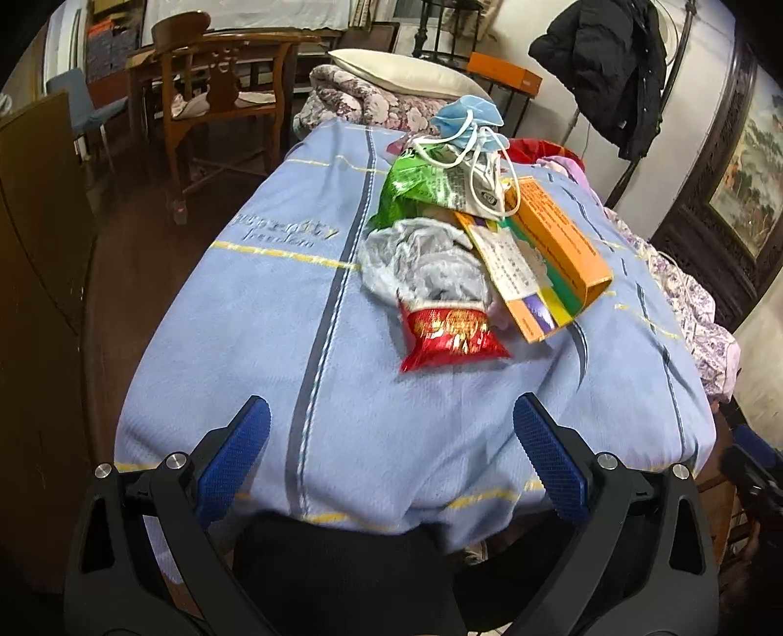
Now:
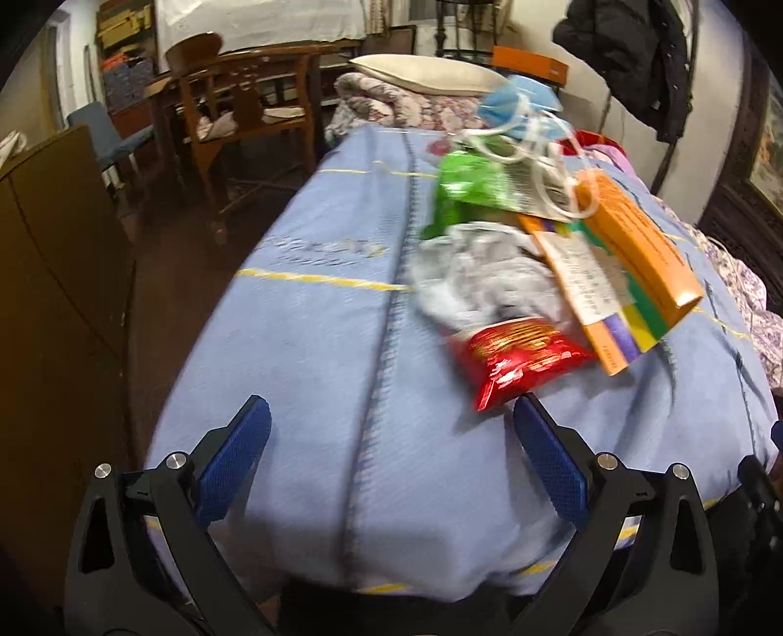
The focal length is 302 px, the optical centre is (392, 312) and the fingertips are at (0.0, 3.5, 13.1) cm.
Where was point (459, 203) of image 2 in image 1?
[404, 198]
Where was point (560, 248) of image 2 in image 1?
[488, 239]
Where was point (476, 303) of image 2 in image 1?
[414, 285]
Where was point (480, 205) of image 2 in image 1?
[422, 202]
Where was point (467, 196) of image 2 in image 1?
[412, 193]
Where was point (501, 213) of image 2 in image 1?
[439, 209]
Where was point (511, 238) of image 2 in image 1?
[447, 233]
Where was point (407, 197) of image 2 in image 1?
[364, 190]
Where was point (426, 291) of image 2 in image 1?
[371, 272]
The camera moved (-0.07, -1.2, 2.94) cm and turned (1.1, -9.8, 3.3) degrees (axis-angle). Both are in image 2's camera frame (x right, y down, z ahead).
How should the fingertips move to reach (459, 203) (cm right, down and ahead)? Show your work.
Match in image 1: (404, 198)
Lens distortion: small
Without the rotation = (404, 198) rotated by (-1.1, 9.8, -3.3) degrees = (450, 200)
Parallax in x = 450 − 459 = -9 px, too small to triangulate
Depth ≈ 14.4 cm
Right of the camera ≈ 3.4 cm
Down from the camera ≈ -5.6 cm
Offset = (right, down, depth) − fingertips = (3.4, -5.6, 14.4) − (0.0, 3.5, 13.1) = (3.4, -9.1, 1.3) cm
Would closing now pinch that exact spot? no
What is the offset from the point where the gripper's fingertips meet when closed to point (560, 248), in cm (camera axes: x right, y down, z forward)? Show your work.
Match in image 1: (488, 239)
Lens distortion: too large to triangulate
Depth ≈ 13.6 cm
Right of the camera ≈ 8.6 cm
Down from the camera ≈ -3.3 cm
Offset = (right, down, depth) − fingertips = (8.6, -3.3, 13.6) − (0.0, 3.5, 13.1) = (8.6, -6.8, 0.5) cm
Would closing now pinch that exact spot? no
